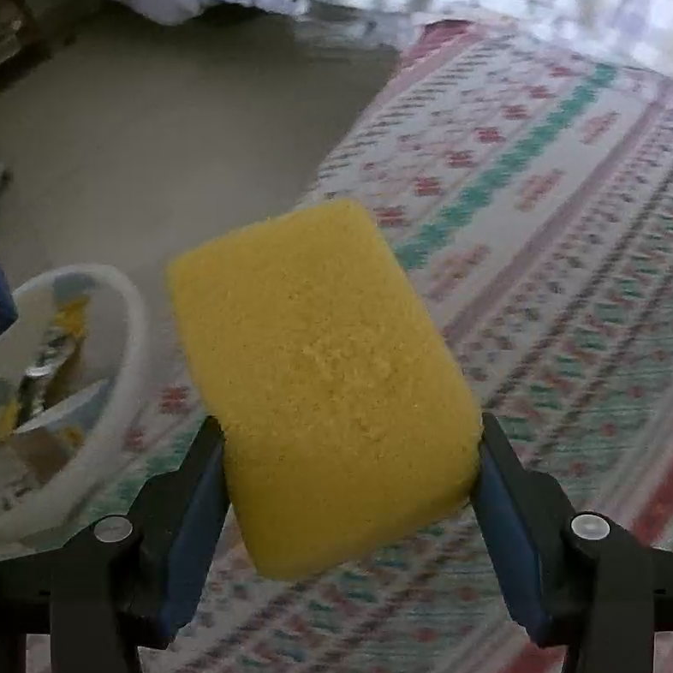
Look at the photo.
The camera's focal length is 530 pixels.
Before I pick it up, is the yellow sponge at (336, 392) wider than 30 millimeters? yes
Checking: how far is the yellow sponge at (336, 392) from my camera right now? approx. 4.5 inches
